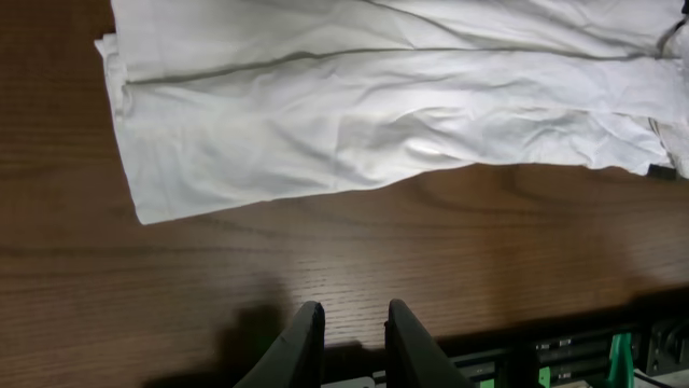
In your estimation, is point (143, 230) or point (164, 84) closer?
point (164, 84)

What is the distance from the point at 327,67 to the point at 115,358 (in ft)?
0.967

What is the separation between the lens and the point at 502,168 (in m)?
0.324

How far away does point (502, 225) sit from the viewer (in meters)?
0.336

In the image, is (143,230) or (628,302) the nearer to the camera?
(143,230)

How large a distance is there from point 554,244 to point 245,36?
0.342 meters

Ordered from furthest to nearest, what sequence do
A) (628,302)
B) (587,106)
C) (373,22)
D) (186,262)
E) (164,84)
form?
(628,302), (587,106), (186,262), (373,22), (164,84)

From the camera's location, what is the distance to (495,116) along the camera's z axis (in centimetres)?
30.5

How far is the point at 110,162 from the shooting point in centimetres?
26.2

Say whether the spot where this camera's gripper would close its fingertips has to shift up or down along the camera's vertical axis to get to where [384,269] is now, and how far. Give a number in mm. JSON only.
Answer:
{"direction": "down", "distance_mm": 35}

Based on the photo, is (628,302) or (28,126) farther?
(628,302)

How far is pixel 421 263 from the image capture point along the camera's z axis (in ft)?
1.073

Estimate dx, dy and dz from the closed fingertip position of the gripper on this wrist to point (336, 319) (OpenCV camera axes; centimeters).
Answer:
(-0.9, 8.1, 22.6)

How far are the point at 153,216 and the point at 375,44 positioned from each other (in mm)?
212

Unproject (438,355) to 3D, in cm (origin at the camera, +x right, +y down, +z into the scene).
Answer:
(1.7, 3.0, 6.6)

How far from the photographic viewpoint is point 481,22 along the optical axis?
280 mm

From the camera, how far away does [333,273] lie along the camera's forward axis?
31.3 centimetres

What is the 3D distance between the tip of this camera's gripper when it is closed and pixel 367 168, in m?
0.203

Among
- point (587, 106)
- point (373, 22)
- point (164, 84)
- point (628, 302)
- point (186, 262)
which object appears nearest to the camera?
point (164, 84)

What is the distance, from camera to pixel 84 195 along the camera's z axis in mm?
263

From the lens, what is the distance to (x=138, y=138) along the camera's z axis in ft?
0.826

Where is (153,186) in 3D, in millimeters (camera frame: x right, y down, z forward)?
(-145, -6, 260)

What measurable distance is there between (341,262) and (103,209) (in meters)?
0.195

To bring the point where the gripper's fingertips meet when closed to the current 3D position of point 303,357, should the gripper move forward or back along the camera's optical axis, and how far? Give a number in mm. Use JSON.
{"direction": "back", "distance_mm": 26}

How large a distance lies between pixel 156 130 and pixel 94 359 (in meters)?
0.200

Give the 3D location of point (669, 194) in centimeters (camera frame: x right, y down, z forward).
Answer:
(34.1, -0.1, 36.7)

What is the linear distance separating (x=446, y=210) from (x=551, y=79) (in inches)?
5.58
